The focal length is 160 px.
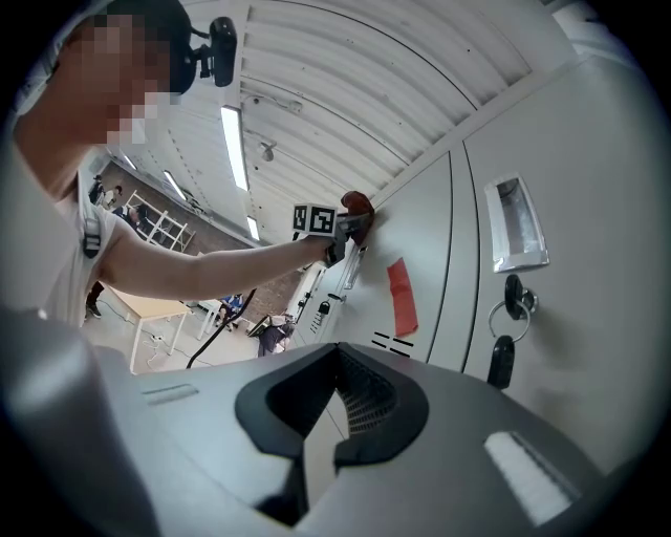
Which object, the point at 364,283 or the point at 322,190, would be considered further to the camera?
the point at 322,190

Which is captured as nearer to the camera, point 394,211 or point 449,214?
point 449,214

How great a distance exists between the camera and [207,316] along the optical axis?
296.3 cm

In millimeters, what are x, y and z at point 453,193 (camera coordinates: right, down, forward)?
(158, -99, 176)

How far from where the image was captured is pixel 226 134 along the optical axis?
42.55 inches

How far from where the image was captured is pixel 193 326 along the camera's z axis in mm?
2755

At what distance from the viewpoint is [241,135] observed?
1101 mm

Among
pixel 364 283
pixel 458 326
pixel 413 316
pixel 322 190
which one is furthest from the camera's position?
pixel 322 190

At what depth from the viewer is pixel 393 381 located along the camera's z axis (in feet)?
0.197

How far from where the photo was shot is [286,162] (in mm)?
1720

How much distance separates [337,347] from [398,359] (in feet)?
0.129

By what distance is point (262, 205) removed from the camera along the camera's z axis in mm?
2968

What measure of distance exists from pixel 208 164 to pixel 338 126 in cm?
278.8

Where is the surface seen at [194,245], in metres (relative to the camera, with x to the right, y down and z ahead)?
(-4.535, -0.651, 4.038)

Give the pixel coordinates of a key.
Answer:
[502, 360]

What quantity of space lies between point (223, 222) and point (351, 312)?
18.680 feet

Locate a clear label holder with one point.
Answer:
[519,223]

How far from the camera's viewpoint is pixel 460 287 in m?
0.121

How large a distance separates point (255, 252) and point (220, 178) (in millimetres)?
3558
